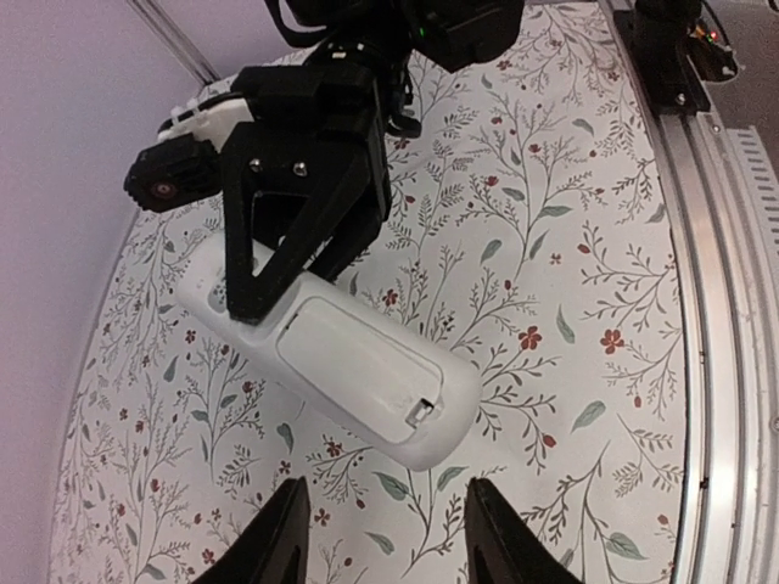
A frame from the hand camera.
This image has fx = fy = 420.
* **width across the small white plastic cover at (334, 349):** 3.0 centimetres
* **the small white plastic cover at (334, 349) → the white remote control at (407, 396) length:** 3.1 centimetres
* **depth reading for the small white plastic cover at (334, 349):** 14.7 centimetres
